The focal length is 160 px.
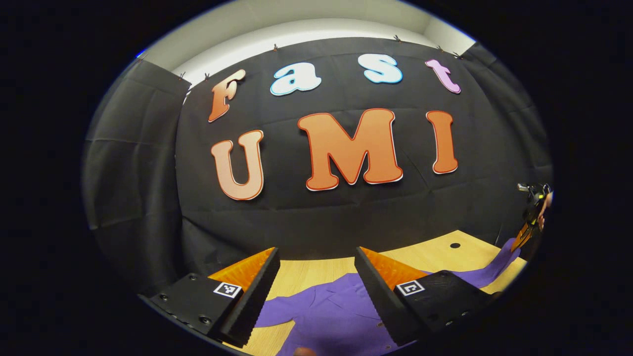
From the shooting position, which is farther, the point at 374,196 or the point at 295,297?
the point at 374,196

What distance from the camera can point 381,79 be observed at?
52.6cm

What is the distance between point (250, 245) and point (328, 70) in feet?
3.552

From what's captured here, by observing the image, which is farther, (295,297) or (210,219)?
(210,219)

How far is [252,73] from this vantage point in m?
0.658

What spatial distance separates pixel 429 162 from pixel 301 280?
780 millimetres

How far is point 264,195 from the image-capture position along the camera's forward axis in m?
0.670

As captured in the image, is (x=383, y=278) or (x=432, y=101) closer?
(x=383, y=278)

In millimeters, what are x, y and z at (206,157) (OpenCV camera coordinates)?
(-615, -146, 723)

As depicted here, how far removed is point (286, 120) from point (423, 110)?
598mm

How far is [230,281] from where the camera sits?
0.076m

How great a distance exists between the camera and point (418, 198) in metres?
0.573

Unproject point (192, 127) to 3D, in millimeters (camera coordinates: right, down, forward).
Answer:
(-816, -397, 743)

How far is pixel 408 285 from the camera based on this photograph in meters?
0.063

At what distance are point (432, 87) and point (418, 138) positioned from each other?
1.137 feet

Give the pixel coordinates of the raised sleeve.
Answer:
(500,259)

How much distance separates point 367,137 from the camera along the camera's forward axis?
560mm

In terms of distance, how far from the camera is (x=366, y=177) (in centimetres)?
58.1
